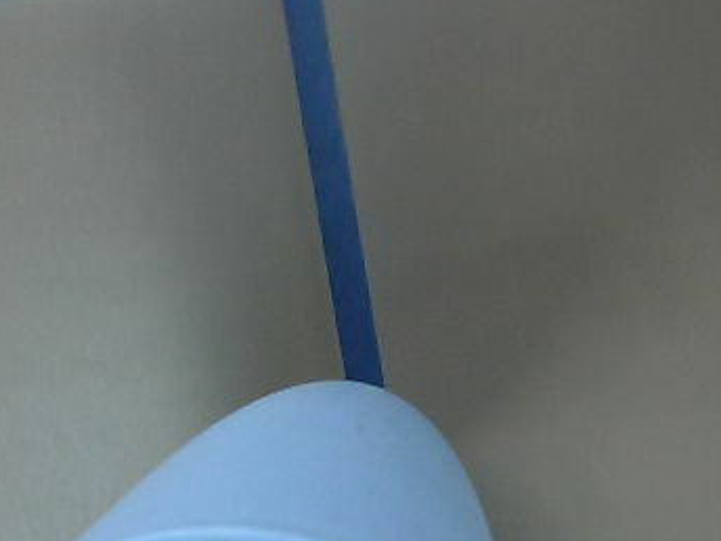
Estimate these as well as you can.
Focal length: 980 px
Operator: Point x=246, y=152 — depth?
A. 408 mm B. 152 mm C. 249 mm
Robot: C
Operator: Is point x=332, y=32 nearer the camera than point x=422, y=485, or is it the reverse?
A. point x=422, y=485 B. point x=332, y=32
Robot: A
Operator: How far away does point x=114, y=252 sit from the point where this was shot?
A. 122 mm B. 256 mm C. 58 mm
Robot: B
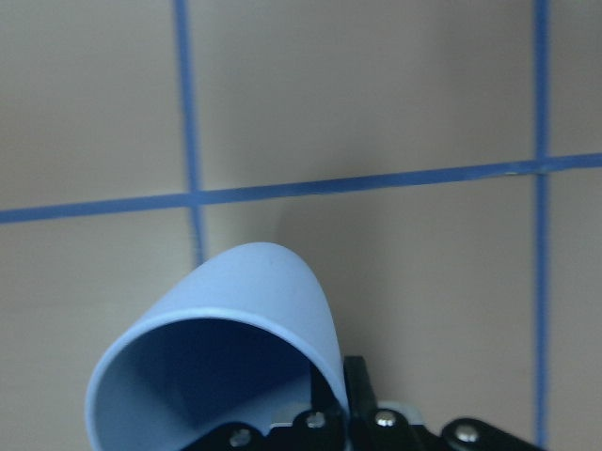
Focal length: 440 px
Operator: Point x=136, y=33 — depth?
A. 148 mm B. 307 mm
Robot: B
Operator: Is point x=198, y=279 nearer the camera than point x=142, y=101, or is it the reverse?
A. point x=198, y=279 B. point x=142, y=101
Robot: A
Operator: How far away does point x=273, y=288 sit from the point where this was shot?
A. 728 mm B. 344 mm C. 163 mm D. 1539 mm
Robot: C
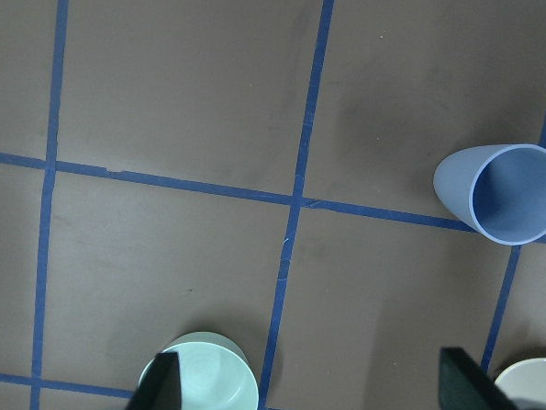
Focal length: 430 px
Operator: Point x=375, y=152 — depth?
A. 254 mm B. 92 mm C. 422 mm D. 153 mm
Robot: C
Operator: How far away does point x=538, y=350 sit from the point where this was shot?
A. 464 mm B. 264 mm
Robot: A
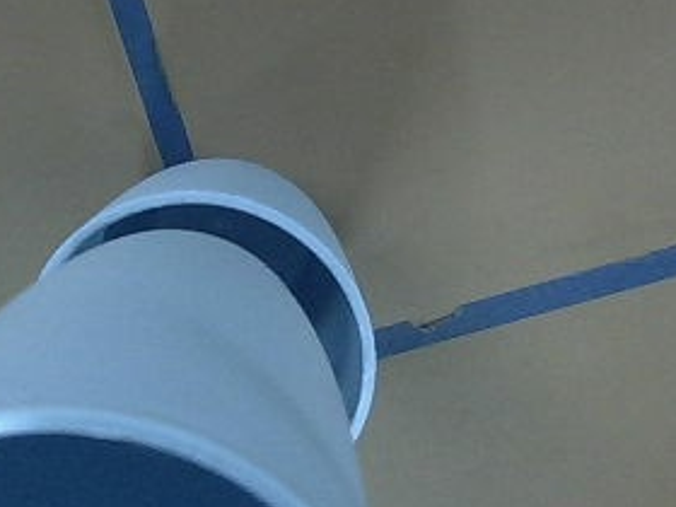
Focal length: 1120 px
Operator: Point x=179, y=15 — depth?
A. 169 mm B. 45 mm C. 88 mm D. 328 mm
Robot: D
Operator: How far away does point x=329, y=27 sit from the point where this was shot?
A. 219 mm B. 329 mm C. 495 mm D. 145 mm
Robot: B
